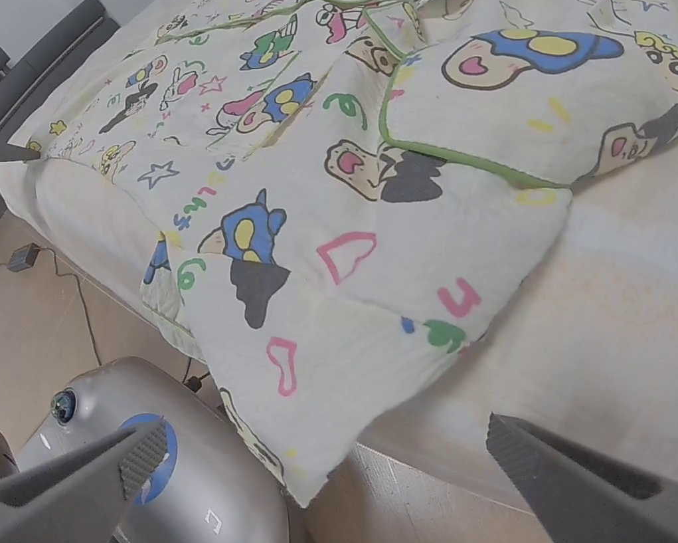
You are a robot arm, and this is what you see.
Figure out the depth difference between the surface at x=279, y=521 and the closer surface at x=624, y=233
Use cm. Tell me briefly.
Estimated 19.3 cm.
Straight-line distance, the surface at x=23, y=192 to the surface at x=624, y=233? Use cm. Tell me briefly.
About 62.9 cm apart.
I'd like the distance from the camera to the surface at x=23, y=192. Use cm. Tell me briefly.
About 37.3 cm.
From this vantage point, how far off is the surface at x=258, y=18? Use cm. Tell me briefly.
Approximately 25.3 cm.
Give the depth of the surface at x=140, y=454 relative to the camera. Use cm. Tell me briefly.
That's 7.2 cm.
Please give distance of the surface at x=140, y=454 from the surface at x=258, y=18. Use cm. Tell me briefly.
It's about 32.6 cm.
